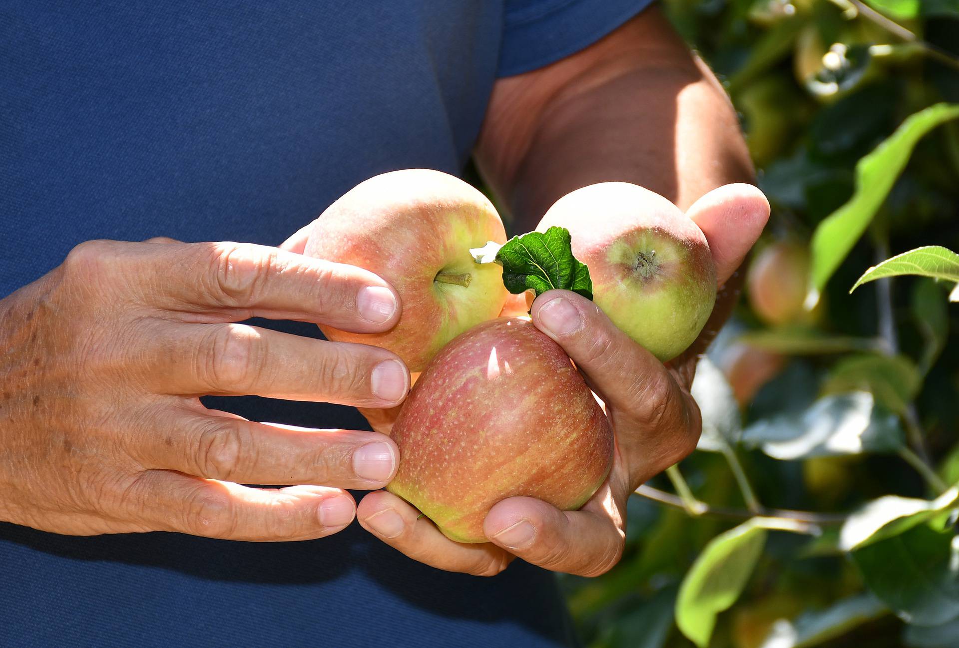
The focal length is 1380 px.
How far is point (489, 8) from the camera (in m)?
0.55
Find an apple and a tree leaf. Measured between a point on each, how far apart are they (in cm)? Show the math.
Apple: pixel (498, 429), depth ≈ 43.2 cm
Tree leaf: pixel (827, 430), depth ≈ 61.3 cm
Offset across the image ≈ 14.9 cm
Depth offset = 61.3 - 43.2 = 18.1 cm
Straight-line distance = sqrt(offset across the image^2 + depth offset^2) = sqrt(14.9^2 + 18.1^2) = 23.4 cm
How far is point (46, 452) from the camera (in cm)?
41.8
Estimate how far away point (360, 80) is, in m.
0.51
